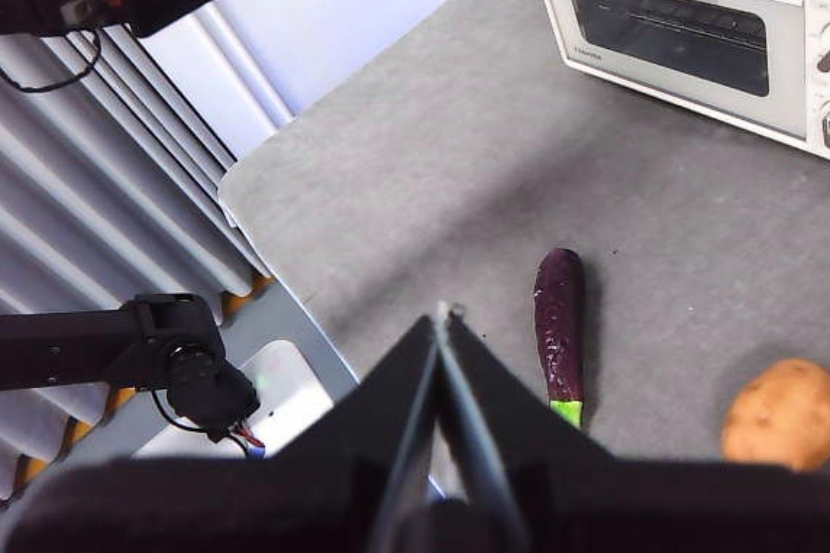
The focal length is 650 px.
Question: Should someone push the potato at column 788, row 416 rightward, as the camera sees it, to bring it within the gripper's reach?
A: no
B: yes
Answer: A

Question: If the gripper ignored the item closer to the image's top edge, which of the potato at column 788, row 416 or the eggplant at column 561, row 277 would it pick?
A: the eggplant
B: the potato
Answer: B

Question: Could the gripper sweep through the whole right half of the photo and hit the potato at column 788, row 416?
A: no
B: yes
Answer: B

